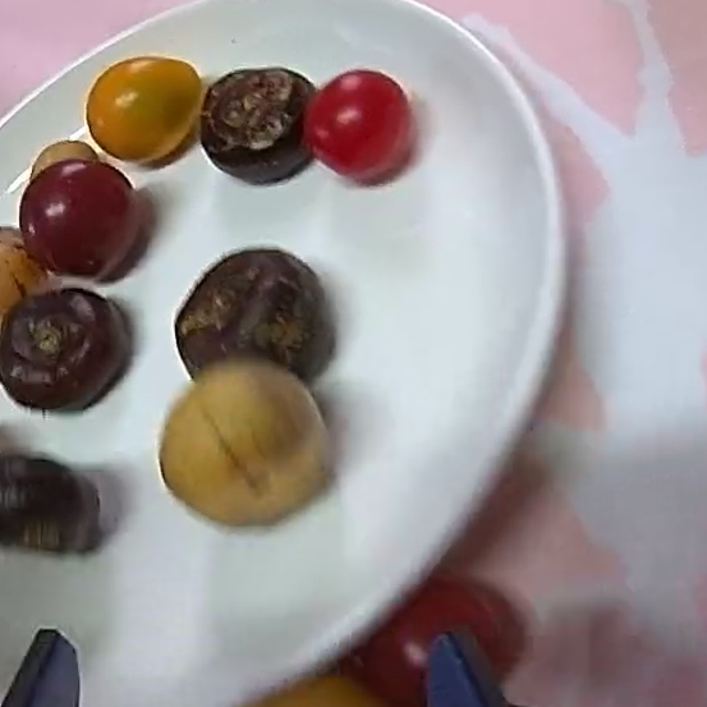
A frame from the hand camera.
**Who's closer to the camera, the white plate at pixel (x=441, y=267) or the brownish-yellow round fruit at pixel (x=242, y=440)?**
The brownish-yellow round fruit

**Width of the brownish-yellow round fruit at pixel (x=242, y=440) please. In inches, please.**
1.5 inches

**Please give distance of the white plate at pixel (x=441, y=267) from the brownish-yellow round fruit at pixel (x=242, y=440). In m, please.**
0.075 meters

